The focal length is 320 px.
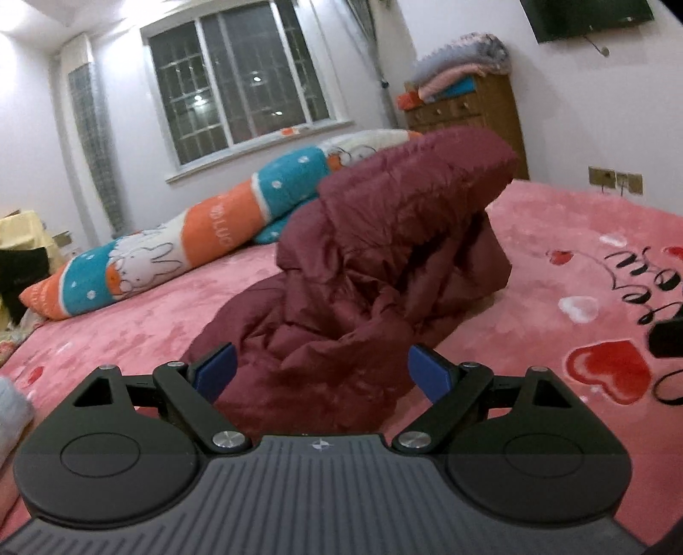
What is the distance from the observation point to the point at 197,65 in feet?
6.31

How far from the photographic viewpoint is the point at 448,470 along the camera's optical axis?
0.05 meters

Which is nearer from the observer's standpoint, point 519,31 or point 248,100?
point 519,31

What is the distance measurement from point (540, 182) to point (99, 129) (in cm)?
281.2

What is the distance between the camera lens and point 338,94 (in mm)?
2125

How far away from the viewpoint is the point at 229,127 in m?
2.14

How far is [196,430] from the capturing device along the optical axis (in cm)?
6.3

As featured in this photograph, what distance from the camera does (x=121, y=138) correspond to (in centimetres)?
182.3

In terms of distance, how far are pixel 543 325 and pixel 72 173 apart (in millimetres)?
2574

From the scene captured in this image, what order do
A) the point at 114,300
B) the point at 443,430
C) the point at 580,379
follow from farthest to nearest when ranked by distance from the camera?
1. the point at 114,300
2. the point at 580,379
3. the point at 443,430

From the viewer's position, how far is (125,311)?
2.168 feet

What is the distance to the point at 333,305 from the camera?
0.832 ft

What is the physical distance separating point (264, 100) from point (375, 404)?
242.6 centimetres

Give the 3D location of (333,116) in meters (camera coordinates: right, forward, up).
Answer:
(0.064, 2.237, 1.176)

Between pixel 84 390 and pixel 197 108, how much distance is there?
251.5 centimetres

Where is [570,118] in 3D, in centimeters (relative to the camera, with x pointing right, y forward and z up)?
(115.9, 103.3, 71.7)

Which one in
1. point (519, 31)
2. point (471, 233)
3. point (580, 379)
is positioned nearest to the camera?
point (580, 379)

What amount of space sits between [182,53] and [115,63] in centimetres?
54.2

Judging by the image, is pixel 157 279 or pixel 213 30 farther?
pixel 213 30

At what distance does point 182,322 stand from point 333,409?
0.40 meters

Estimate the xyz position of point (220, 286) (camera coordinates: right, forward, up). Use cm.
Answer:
(-21.0, 61.5, -3.2)

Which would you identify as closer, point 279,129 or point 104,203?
point 104,203

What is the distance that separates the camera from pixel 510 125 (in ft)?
4.55
